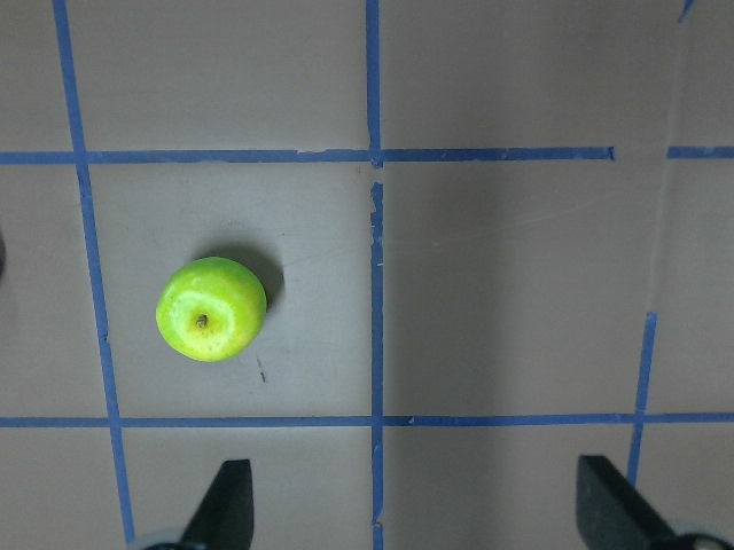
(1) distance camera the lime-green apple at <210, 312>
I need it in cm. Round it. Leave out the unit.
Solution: 40
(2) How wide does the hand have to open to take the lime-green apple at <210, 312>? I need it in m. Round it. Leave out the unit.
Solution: 0.08
